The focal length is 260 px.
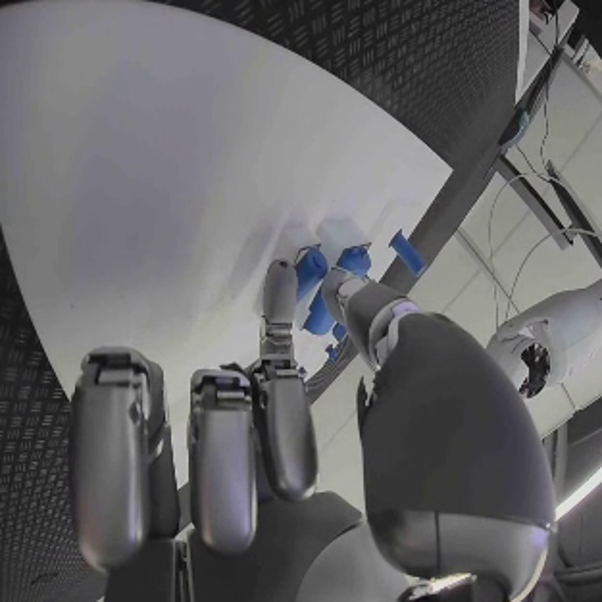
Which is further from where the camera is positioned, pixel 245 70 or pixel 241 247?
pixel 241 247

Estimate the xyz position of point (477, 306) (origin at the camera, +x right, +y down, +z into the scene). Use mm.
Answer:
(1060, 1, 1335)

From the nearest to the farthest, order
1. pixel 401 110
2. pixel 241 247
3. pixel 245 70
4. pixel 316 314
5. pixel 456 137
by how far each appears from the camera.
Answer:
pixel 245 70 < pixel 241 247 < pixel 401 110 < pixel 316 314 < pixel 456 137

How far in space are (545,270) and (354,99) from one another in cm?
167.1

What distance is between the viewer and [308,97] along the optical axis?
0.089 metres

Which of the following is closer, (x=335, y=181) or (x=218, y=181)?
(x=218, y=181)

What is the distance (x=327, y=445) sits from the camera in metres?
1.473

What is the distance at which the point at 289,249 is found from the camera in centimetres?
14.6

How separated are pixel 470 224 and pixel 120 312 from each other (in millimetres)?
1649

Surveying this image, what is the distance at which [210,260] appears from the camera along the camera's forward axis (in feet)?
0.352

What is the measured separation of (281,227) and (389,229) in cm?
15.8

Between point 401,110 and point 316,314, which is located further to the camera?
point 316,314

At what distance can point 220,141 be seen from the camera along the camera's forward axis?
7.7 centimetres

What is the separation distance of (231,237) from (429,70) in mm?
144

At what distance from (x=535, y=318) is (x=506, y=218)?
127.5 cm

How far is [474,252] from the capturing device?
1.310 meters

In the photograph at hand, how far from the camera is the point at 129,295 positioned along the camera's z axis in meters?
0.084

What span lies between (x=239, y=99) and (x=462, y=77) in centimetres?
19.3

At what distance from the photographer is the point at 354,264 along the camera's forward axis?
16.3 cm

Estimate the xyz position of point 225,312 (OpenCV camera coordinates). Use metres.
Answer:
(-0.041, 0.005, 0.139)

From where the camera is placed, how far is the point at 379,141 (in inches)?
5.53

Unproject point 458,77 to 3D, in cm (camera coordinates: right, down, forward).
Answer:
(11.7, -14.4, 15.3)

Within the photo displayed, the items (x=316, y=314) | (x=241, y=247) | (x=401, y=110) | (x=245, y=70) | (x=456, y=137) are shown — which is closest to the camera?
(x=245, y=70)
